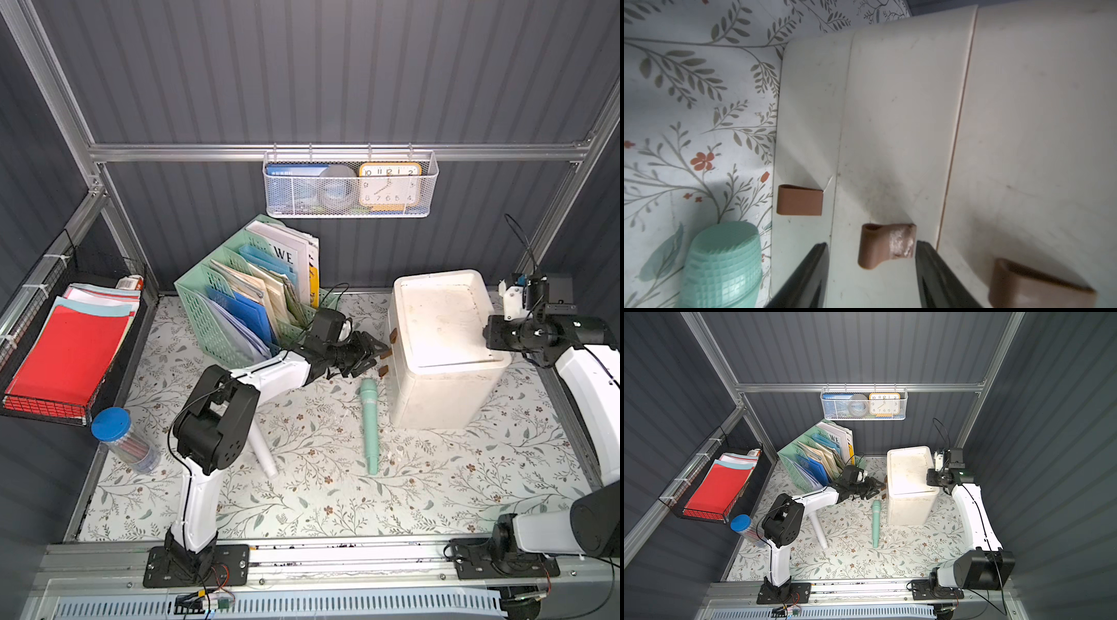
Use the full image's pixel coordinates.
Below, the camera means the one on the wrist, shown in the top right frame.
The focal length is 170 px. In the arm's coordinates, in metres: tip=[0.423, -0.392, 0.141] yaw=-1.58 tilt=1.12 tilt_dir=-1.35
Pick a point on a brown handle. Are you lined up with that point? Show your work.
Brown handle: at (885, 246)
Going straight down, the gripper lands at: (870, 251)
Gap right in the image ≈ 0.007 m
Gap up in the image ≈ 0.000 m
Image right, in the arm's axes = (cos(yaw), sin(yaw)) = (cos(-1.58), sin(-1.58)) = (-0.009, -1.000)
Image up, in the arm's axes = (-sin(yaw), cos(yaw)) = (1.000, -0.009)
Move = gap right × image right + gap up × image up = 0.007 × (-0.009, -1.000) + 0.000 × (1.000, -0.009) = (0.000, -0.007) m
New position = tip + move = (0.423, -0.392) + (0.000, -0.007) = (0.423, -0.399) m
Length of the move = √(0.000² + (-0.007)²) = 0.007 m
Lined up (within 0.02 m)? 0.007 < 0.02, so yes
